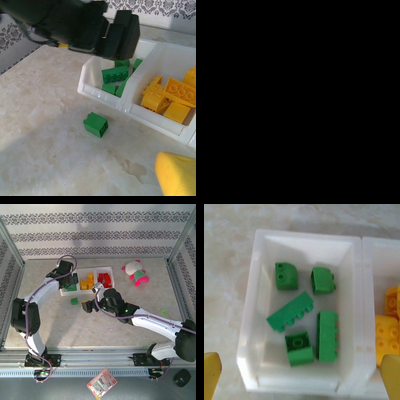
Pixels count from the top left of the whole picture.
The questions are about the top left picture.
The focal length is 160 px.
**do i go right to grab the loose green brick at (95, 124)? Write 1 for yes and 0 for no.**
1

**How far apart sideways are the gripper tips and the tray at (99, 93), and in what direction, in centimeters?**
5.4 cm to the right

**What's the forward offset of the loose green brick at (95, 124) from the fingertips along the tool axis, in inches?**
7.8 in

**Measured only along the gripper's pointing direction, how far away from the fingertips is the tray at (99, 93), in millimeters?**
256 mm

